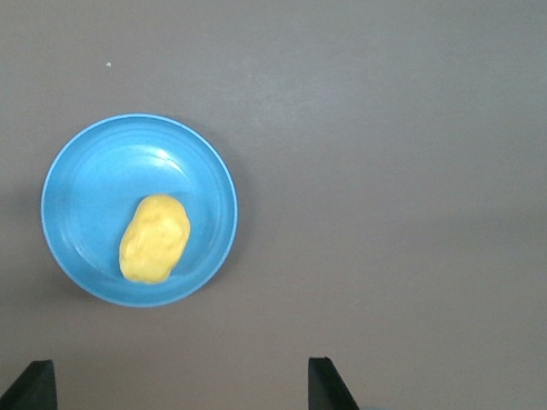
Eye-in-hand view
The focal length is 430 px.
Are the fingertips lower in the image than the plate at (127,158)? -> Yes.
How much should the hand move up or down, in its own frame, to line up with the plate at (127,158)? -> According to the wrist camera, the plate sits relative to the claw's center line at 0.081 meters up.
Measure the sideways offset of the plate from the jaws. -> The arm's lateral step to align the jaws with the plate is 0.071 meters left.
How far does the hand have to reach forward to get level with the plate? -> Along where the gripper points, the separation between its tips and the plate is 0.287 meters.
